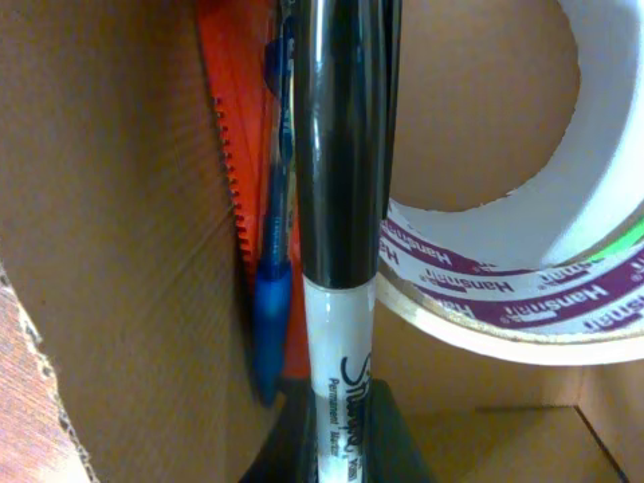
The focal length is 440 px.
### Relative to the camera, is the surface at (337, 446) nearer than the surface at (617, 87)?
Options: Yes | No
Yes

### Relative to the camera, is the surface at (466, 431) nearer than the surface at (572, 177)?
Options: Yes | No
No

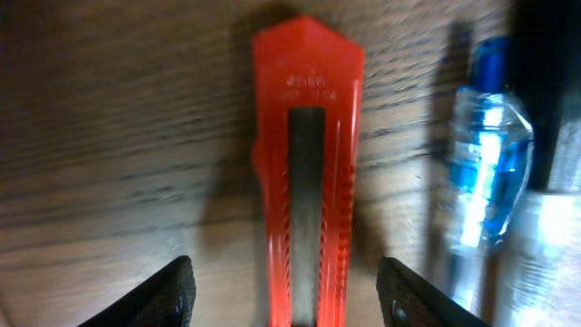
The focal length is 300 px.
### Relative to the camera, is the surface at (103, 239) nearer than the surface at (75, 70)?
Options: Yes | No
No

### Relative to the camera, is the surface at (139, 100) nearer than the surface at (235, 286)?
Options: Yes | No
Yes

